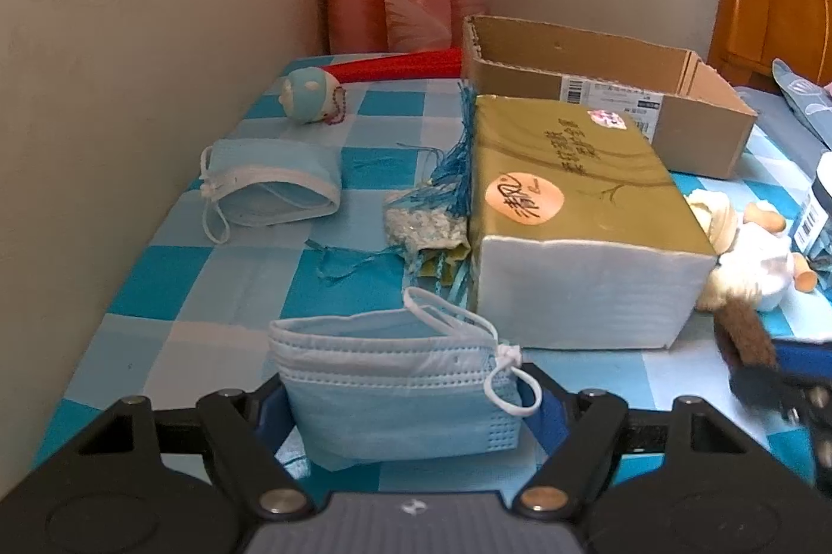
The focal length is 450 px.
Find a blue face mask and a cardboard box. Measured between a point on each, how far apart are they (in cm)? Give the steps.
Blue face mask: pixel (419, 379), depth ≈ 12.3 cm
Cardboard box: pixel (592, 253), depth ≈ 14.7 cm
Offset in the image plane ≈ 7.1 cm
Depth offset = 14.7 - 12.3 = 2.4 cm
Distance = sqrt(offset in the image plane^2 + depth offset^2) = sqrt(7.1^2 + 2.4^2) = 7.5 cm
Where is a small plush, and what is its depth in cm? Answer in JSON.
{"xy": [310, 97], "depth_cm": 32.1}
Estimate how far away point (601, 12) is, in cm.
96.7
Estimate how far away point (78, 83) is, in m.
0.17
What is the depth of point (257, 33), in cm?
38.3
